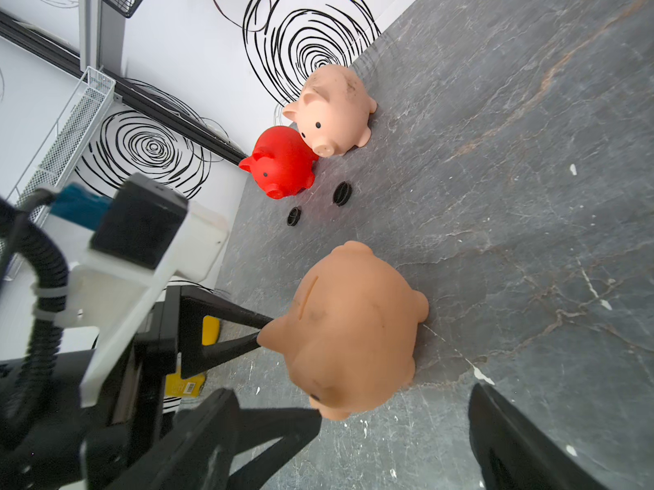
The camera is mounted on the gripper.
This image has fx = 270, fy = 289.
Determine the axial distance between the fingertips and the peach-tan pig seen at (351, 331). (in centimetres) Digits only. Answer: 7.4
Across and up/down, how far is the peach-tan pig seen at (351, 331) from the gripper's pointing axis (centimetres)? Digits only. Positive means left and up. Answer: [0.7, -3.9]
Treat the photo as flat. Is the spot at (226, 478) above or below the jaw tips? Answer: below
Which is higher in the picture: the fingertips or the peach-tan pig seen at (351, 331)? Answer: the peach-tan pig seen at (351, 331)
